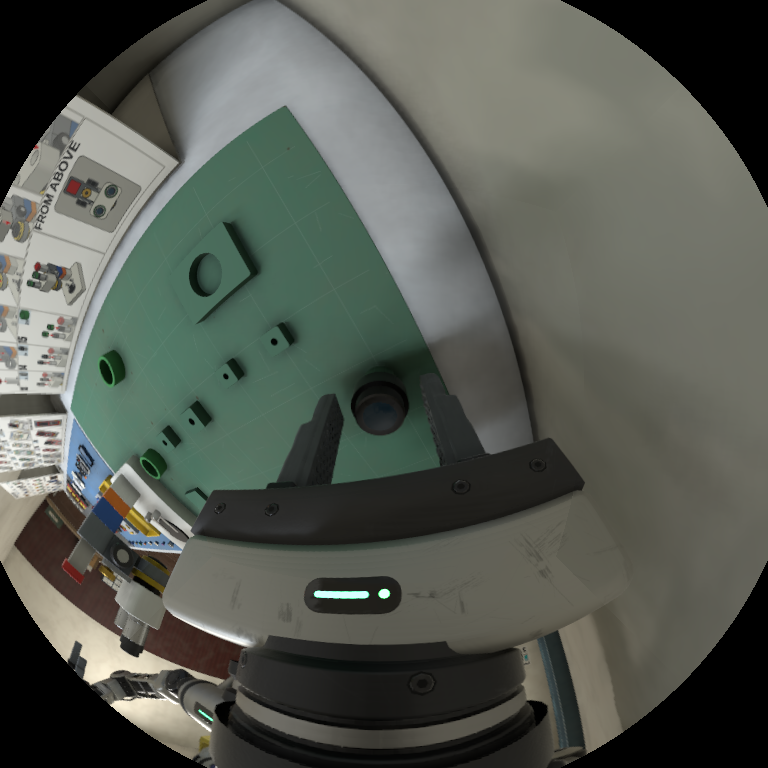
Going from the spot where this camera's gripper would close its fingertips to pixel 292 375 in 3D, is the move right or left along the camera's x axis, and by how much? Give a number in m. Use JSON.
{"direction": "left", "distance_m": 0.062}

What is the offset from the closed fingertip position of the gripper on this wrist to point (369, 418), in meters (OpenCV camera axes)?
(-0.005, 0.010, -0.018)

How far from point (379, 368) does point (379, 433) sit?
45 mm

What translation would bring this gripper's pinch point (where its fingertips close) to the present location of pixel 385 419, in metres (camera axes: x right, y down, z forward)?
(0.003, 0.010, -0.018)

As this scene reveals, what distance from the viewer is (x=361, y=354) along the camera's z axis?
0.541 feet

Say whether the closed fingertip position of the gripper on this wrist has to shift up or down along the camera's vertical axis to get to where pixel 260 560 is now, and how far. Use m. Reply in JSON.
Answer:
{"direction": "down", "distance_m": 0.032}

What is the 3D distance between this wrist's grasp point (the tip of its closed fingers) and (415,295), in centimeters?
6.7

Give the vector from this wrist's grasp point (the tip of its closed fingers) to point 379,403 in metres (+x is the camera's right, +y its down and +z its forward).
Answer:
(0.000, 0.001, -0.022)

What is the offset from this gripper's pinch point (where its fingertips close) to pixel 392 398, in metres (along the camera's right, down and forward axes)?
(0.007, -0.001, -0.023)

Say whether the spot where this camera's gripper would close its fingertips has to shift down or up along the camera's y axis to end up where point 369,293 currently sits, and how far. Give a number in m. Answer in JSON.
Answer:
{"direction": "up", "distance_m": 0.064}

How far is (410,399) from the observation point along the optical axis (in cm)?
18.0

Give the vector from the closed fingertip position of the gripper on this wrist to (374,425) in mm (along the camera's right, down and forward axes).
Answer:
(-3, 14, -16)

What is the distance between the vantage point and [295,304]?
0.489 feet

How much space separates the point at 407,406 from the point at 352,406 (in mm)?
31

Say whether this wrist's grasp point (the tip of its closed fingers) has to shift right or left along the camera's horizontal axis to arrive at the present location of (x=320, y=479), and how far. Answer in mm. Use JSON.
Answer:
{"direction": "left", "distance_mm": 24}

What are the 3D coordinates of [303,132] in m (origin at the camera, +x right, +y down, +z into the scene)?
(-0.050, -0.157, 0.097)

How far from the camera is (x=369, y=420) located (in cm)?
13.5

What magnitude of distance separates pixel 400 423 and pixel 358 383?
0.108ft

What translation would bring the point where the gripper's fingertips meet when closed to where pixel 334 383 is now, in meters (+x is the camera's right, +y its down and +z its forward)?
(-0.032, -0.009, 0.021)

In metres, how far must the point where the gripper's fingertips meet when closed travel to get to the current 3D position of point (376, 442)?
0.058
